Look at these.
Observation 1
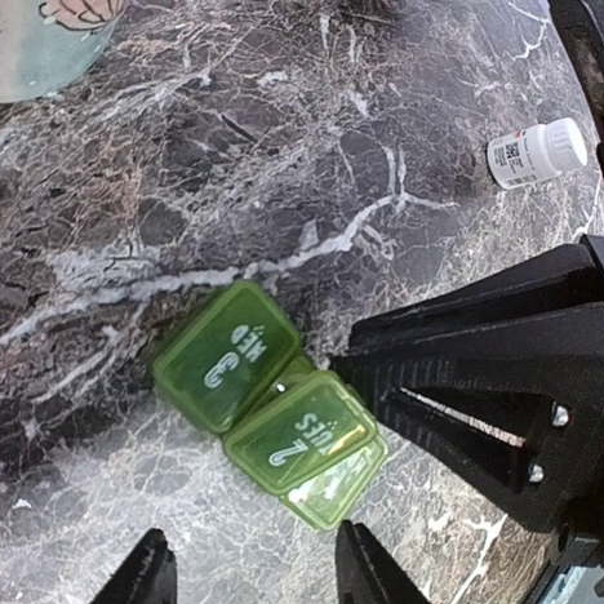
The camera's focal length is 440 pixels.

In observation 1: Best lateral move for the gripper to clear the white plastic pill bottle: left.
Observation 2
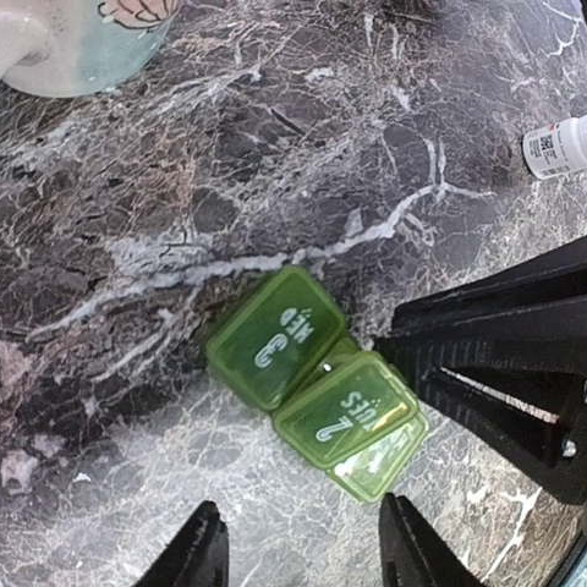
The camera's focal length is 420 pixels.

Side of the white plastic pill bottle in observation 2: right.
